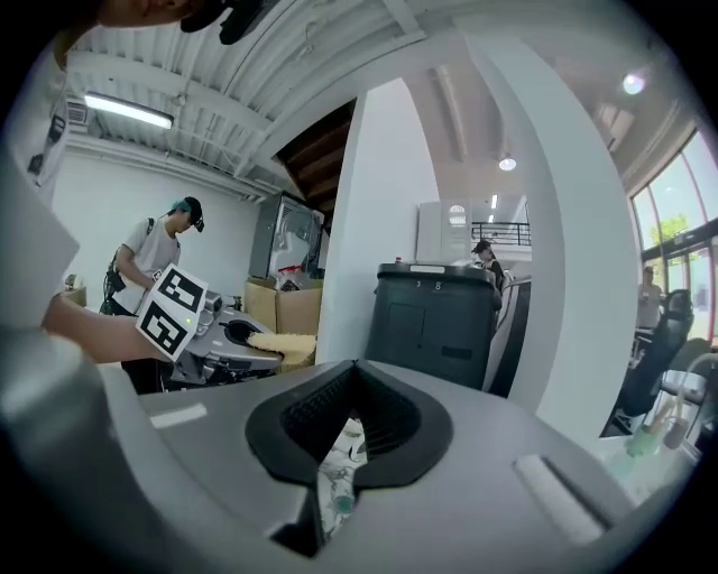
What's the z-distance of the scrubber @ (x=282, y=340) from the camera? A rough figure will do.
Around 22 centimetres
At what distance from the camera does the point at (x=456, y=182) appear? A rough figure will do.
Around 396 centimetres
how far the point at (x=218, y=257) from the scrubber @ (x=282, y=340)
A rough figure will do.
Around 336 centimetres
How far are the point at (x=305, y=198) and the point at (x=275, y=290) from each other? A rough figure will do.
Around 209 centimetres
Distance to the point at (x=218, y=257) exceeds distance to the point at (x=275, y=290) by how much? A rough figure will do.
Around 182 centimetres
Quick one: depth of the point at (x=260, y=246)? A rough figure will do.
Around 154 centimetres
